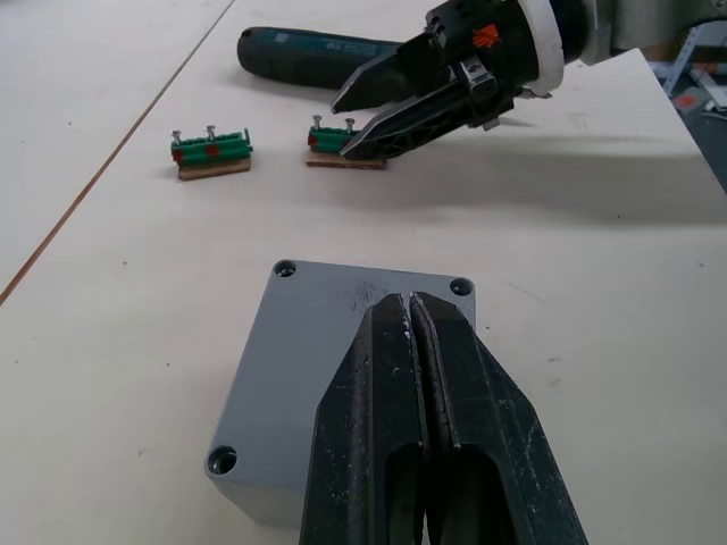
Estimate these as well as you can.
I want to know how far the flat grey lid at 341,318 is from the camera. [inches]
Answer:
Its depth is about 5.6 inches.
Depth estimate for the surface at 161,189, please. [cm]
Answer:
Depth: 26.7 centimetres.
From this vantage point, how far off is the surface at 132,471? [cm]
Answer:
Around 16.3 centimetres.
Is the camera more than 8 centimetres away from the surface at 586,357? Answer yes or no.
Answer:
Yes
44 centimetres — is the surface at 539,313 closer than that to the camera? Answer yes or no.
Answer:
Yes
